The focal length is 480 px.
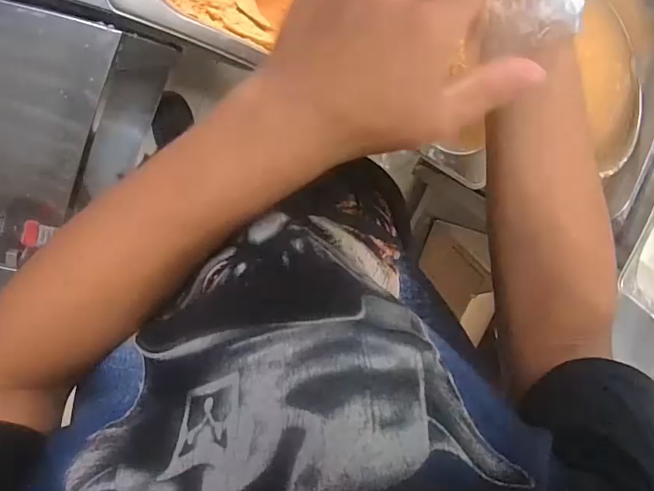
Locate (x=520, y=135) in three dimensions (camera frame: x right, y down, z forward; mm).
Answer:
(118, -64, 261)

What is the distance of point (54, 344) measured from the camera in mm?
209

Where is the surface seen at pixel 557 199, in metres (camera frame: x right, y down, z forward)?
(0.141, -0.027, 0.263)

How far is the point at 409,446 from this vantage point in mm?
110

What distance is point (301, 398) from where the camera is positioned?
128 mm

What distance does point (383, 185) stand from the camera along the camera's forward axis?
0.457 metres

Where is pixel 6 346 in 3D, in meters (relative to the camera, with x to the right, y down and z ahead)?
(-0.165, 0.054, 0.204)

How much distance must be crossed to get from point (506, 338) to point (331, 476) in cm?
26.1

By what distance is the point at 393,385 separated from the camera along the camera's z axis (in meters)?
0.137

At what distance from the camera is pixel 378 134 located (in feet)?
0.728

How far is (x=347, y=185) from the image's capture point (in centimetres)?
39.0

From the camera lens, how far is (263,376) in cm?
14.4

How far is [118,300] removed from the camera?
0.710ft
